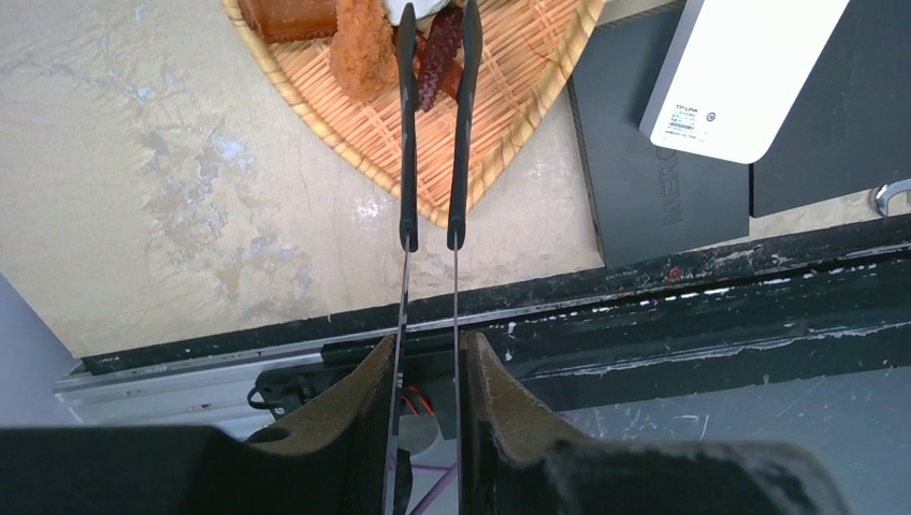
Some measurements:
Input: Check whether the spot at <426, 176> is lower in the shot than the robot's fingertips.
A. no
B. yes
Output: A
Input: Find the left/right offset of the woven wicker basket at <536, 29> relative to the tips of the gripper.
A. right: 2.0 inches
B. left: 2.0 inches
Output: A
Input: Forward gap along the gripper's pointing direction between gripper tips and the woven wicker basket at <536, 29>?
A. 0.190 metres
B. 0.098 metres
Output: A
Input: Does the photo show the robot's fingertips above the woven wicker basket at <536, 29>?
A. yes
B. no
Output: B
